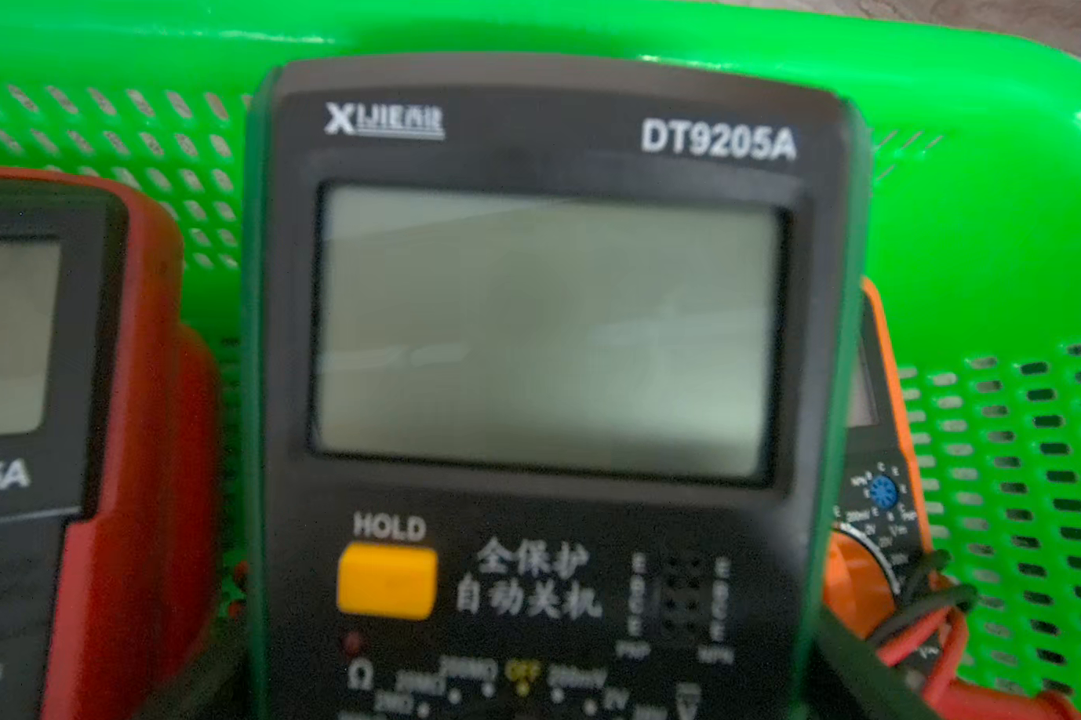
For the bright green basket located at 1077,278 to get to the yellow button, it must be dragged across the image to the left.
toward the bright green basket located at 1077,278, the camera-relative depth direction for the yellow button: farther
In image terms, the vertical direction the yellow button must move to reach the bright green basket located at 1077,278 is up.
